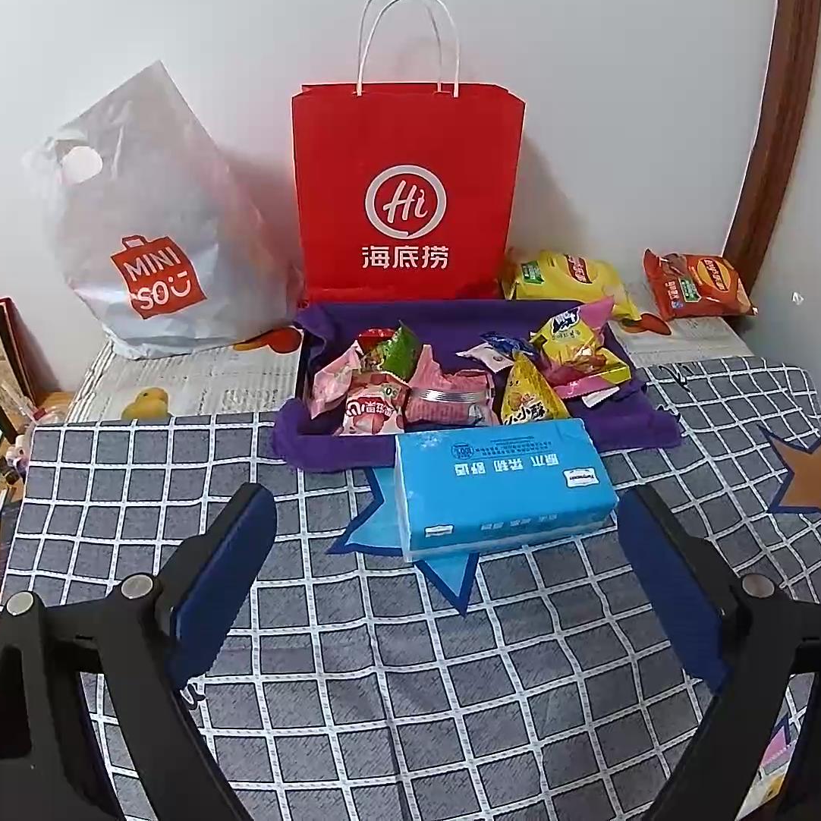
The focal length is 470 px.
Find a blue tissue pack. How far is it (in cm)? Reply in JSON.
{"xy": [520, 483], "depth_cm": 31.7}
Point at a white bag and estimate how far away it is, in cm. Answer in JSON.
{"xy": [153, 230], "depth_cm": 36.8}
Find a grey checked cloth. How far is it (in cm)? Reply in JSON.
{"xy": [351, 696], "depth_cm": 23.4}
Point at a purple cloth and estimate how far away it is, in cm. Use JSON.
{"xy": [448, 325], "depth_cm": 53.7}
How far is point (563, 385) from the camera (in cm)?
44.9
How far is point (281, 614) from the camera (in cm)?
27.8
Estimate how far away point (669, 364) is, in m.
0.51
